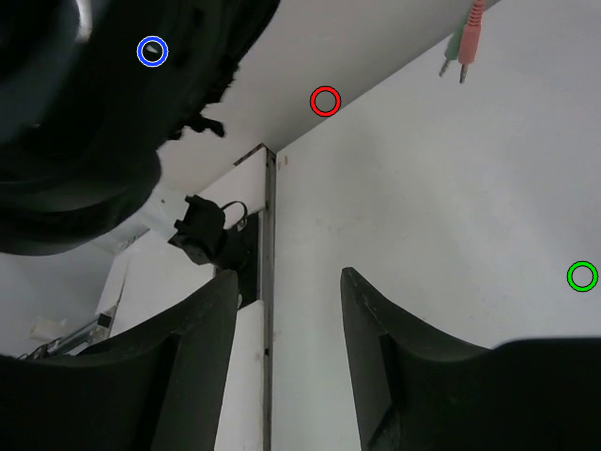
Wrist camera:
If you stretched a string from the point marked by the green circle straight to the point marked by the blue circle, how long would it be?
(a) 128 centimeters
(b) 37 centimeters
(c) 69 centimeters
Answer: (b) 37 centimeters
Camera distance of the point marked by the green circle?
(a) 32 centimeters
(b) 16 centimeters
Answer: (a) 32 centimeters
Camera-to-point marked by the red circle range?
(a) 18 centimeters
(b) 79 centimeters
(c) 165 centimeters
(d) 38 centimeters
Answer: (b) 79 centimeters
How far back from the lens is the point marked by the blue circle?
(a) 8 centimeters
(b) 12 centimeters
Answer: (a) 8 centimeters
